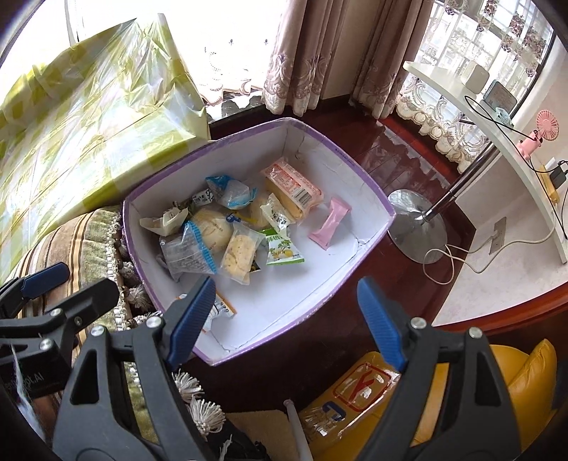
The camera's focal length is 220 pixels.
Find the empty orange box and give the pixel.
No empty orange box in view, so I can't say.
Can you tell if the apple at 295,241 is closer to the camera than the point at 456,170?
I can't tell, because I don't see any apple.
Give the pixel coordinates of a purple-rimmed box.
373,199
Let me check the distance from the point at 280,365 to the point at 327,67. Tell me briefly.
Looks like 143.4 cm.
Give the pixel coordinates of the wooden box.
I can't find the wooden box in this picture.
